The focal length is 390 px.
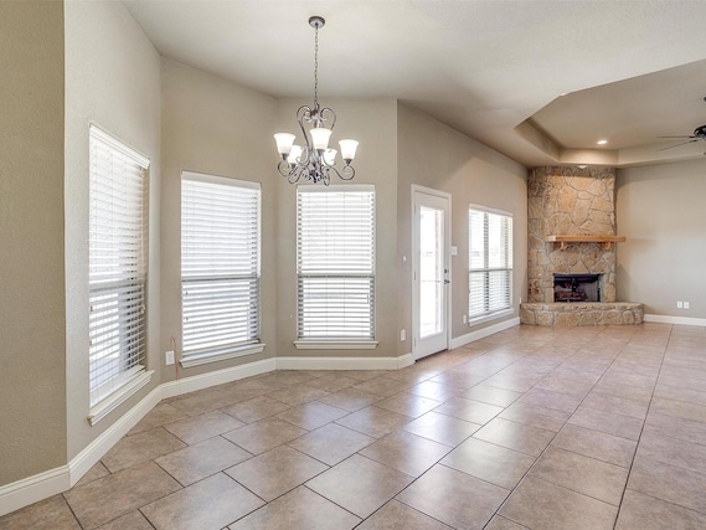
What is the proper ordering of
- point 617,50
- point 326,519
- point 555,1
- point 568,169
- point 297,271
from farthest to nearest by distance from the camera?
point 568,169, point 297,271, point 617,50, point 555,1, point 326,519

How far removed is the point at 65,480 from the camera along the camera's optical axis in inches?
86.3

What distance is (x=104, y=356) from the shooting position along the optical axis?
2733mm

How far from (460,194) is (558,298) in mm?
3899

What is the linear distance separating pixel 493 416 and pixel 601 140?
6075mm

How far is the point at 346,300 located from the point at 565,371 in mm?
2619

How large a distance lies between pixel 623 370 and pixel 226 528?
450 centimetres

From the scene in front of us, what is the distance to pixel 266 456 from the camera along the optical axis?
8.35ft

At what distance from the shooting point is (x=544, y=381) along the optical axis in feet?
13.2

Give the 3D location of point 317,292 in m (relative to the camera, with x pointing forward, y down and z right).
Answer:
(4.52, 0.32, -0.42)

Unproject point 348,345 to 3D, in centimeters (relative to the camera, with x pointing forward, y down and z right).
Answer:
(450, 94, -6)

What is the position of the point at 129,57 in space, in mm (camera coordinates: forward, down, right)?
(2973, -1578, -1700)

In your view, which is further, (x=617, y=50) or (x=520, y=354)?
(x=520, y=354)

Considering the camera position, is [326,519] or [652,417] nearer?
[326,519]

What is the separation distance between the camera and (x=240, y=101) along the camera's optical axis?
4.09 meters

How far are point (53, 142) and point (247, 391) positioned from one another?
257 centimetres

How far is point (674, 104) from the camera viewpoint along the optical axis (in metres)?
5.11

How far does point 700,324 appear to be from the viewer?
7100 millimetres

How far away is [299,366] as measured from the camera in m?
4.47

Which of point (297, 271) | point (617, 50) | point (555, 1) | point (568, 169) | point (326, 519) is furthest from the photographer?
point (568, 169)

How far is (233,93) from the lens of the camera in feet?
13.3

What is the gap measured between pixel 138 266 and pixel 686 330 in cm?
839

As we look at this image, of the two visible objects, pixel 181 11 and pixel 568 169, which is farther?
pixel 568 169
